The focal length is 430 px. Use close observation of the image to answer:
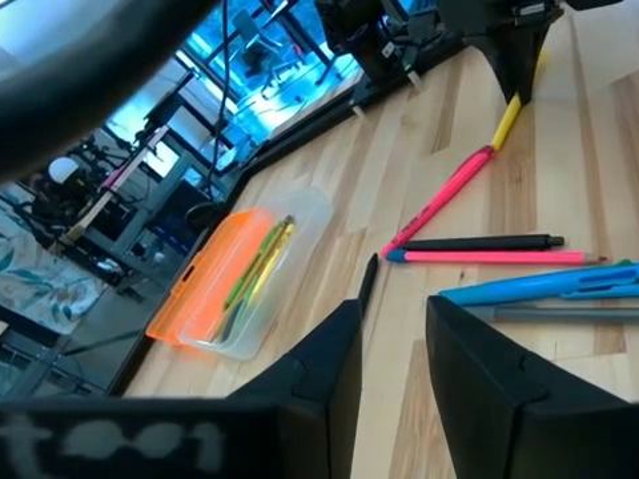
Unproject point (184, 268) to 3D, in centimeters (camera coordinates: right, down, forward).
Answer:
(-22.0, 4.7, 72.9)

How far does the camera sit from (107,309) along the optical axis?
387.1 cm

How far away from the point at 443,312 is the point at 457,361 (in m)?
0.017

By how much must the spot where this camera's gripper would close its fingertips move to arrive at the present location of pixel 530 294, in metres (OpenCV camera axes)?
(0.107, 0.013, 0.140)

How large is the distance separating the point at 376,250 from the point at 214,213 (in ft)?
1.588

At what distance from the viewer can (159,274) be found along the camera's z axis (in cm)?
363.0

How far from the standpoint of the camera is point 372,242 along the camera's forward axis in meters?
0.424

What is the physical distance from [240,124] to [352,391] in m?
4.957

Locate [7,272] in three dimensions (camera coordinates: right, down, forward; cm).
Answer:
(-275.9, 29.2, 405.5)

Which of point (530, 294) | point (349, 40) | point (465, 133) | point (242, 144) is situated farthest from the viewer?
point (242, 144)

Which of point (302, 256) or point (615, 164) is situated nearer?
point (615, 164)

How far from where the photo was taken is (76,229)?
339.2 cm

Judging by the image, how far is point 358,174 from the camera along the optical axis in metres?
0.544

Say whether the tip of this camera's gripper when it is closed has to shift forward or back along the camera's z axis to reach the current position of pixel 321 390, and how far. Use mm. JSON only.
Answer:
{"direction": "back", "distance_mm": 46}

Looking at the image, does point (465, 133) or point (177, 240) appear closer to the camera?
point (465, 133)

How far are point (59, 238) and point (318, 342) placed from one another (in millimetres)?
3966

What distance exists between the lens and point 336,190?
0.564m

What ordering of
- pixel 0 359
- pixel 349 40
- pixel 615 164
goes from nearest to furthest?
pixel 615 164
pixel 349 40
pixel 0 359

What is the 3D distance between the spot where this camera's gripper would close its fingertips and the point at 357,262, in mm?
311

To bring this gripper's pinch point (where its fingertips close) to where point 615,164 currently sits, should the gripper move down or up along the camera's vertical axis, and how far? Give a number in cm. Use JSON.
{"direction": "up", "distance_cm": 7.1}

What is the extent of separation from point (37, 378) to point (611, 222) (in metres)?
3.368

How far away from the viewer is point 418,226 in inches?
15.05

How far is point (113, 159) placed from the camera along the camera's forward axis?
3.733 meters

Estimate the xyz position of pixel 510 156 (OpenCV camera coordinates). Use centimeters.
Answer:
(16.4, -7.1, 35.6)

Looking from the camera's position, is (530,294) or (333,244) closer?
(530,294)

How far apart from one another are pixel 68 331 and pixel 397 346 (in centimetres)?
440.5

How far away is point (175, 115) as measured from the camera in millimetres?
3939
